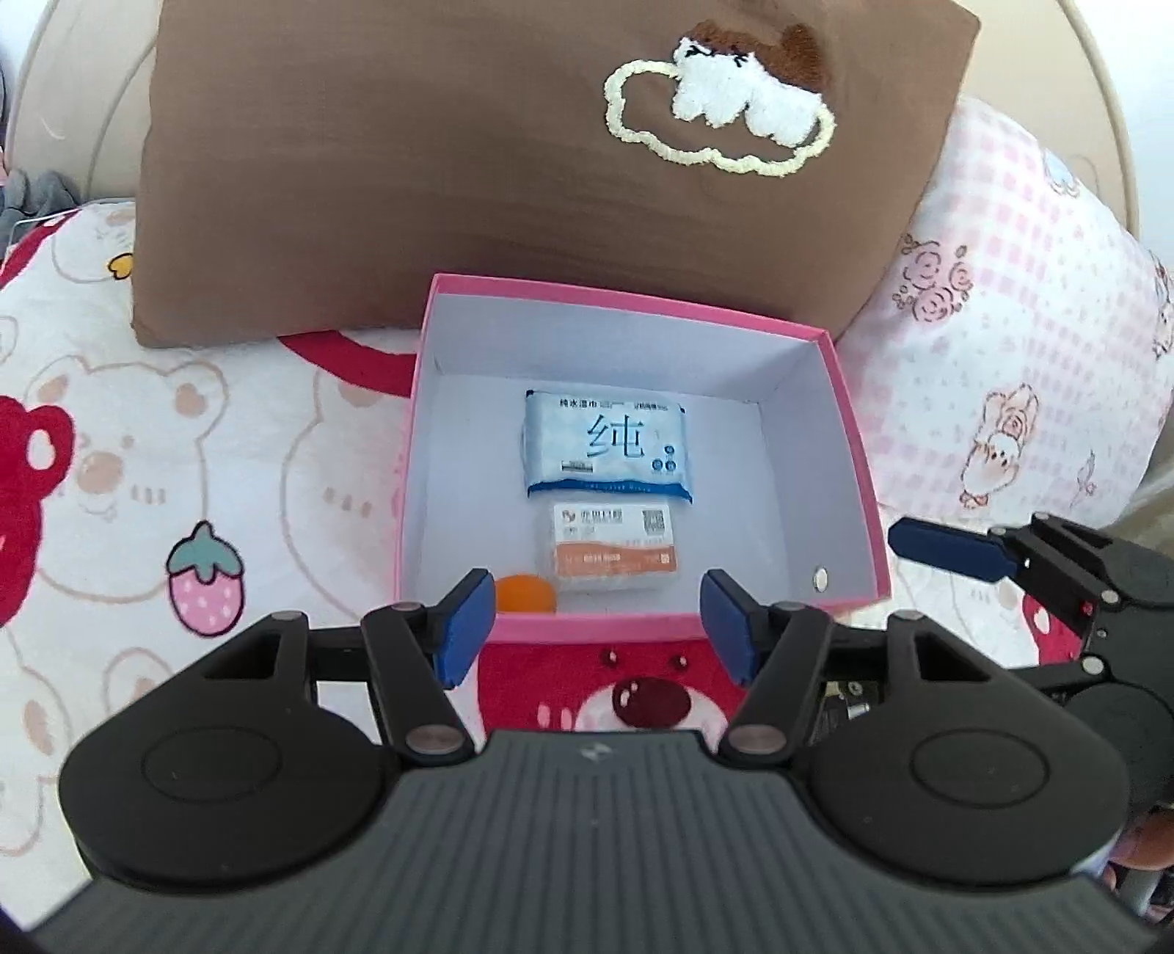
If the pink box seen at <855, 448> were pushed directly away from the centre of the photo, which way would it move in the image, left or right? right
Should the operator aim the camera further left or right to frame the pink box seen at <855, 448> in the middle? right
